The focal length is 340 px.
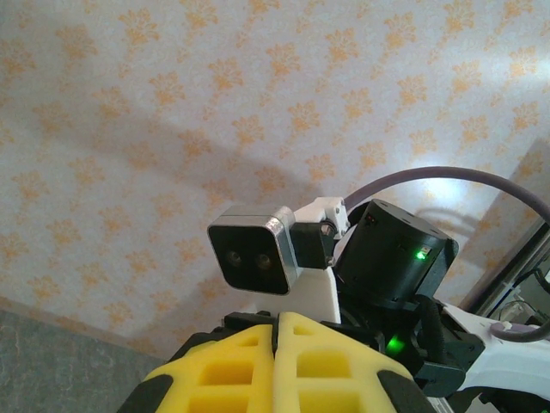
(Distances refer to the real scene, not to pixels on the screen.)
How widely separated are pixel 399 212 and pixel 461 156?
18.59 inches

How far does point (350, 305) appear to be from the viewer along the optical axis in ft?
0.782

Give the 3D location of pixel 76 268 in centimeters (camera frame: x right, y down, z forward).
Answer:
(-36.1, 11.3, 62.4)

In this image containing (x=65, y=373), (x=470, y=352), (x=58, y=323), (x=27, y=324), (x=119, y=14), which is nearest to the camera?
(x=470, y=352)

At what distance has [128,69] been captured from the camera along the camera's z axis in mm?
523

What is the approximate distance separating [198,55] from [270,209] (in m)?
0.440

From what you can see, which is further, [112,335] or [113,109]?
[112,335]

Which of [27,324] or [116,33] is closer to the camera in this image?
[116,33]

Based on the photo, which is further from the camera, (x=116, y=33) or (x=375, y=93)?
(x=375, y=93)

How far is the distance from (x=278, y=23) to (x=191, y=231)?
377 mm

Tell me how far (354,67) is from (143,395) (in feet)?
1.901

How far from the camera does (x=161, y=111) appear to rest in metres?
0.548

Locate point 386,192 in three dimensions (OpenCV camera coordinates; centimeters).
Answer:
(21.8, -2.8, 63.6)

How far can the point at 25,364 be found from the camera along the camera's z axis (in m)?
0.522

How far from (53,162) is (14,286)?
261 millimetres

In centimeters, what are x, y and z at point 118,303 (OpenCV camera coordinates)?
(-29.8, 18.7, 65.6)

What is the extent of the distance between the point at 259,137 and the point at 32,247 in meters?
0.454

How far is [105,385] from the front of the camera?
554mm

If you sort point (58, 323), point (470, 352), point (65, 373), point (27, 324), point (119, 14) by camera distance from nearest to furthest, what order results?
point (470, 352)
point (119, 14)
point (65, 373)
point (27, 324)
point (58, 323)

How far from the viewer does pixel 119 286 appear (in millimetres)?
645

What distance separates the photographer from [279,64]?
54.0 cm

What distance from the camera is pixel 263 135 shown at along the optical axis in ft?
1.890

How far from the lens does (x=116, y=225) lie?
60.5cm
